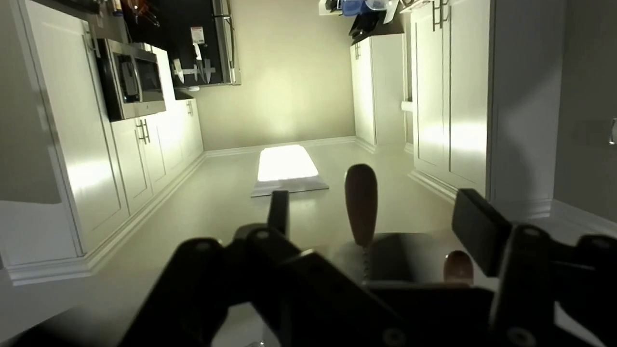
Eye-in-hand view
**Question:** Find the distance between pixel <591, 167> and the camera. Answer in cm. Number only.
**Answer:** 154.2

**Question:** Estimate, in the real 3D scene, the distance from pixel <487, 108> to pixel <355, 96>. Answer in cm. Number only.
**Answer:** 259.3

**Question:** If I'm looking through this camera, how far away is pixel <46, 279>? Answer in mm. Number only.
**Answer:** 1439

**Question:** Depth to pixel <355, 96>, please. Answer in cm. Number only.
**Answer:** 420.3

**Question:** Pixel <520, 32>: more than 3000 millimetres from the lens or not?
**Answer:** no

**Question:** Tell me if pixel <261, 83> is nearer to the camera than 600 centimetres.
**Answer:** yes

